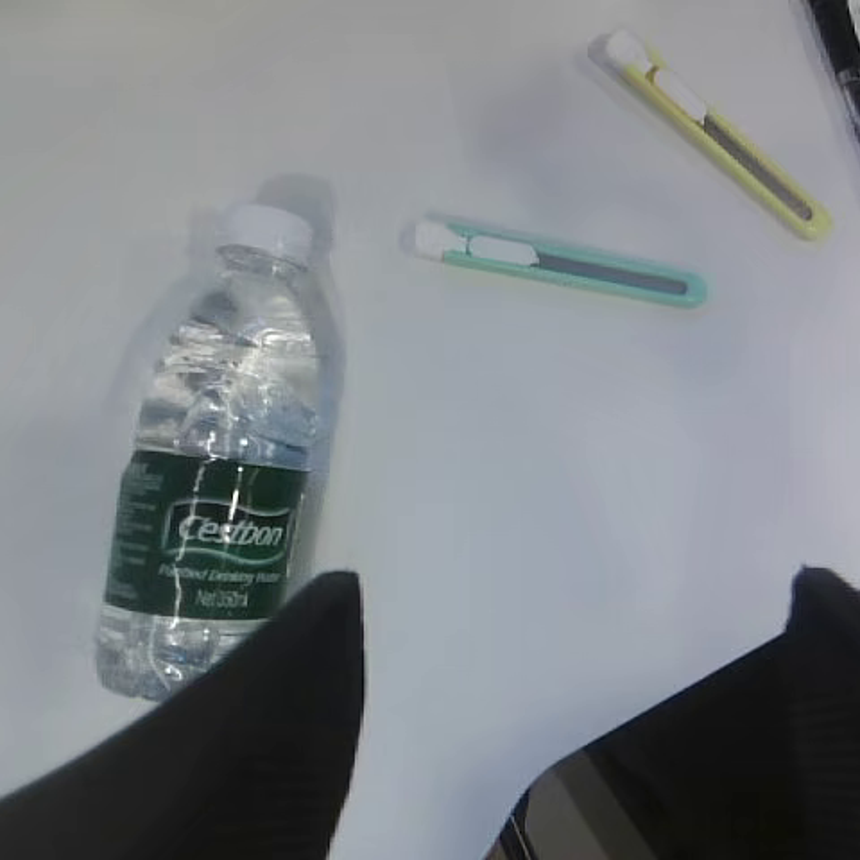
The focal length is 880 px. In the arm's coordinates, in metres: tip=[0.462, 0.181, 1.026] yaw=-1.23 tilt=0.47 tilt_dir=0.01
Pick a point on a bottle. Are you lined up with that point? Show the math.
Bottle: at (230, 421)
Going straight down, the gripper lands at: (472, 518)
Error right in the image ≈ -0.087 m
Error up in the image ≈ 0.037 m
Image right, in the arm's axes = (cos(yaw), sin(yaw)) = (cos(-1.23), sin(-1.23)) = (0.334, -0.942)
Image up, in the arm's axes = (-sin(yaw), cos(yaw)) = (0.942, 0.334)
Move = error right × image right + error up × image up = -0.087 × (0.334, -0.942) + 0.037 × (0.942, 0.334) = (0.006, 0.094) m
Goal = tip + move = (0.462, 0.181) + (0.006, 0.094) = (0.468, 0.275) m
Length of the move = √(0.006² + 0.094²) = 0.094 m
Lined up (within 0.02 m)? 0.094 ≥ 0.02, so no
